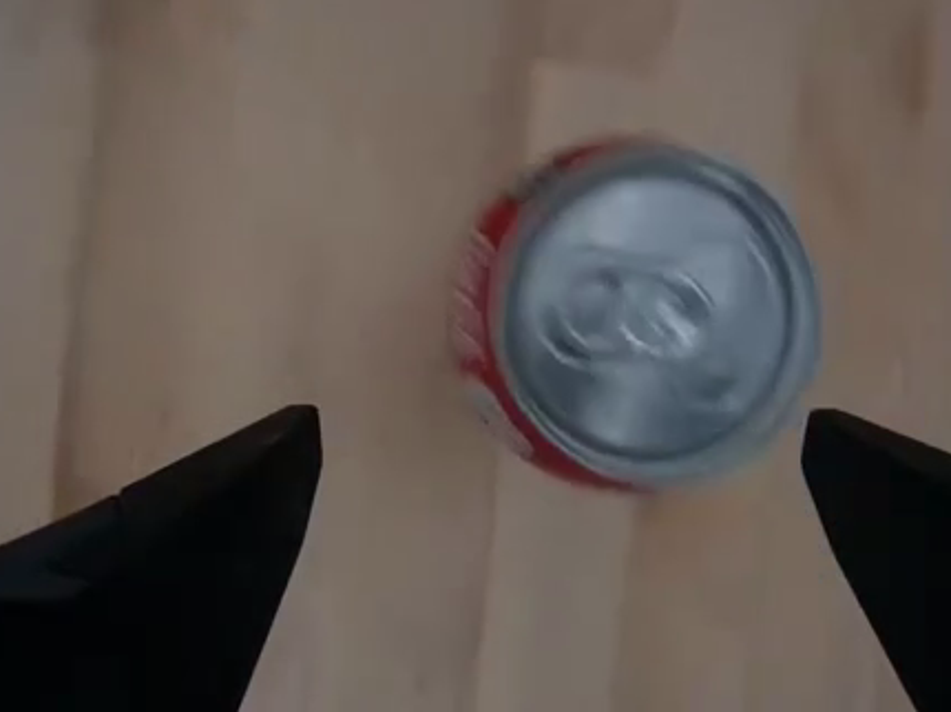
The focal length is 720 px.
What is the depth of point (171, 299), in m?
0.226
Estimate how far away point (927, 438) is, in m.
0.250
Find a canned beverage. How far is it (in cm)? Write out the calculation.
Position in the image: (635, 312)
Edge pixels: (634, 140), (634, 487)
Apparent size = 487 − 140 = 347 px
Physical size ≈ 5.7 cm
Distance from the camera = focal length × physical size ÷ apparent size = 720 × 5.7 ÷ 347 = 11.8 cm
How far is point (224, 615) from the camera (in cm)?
7.7
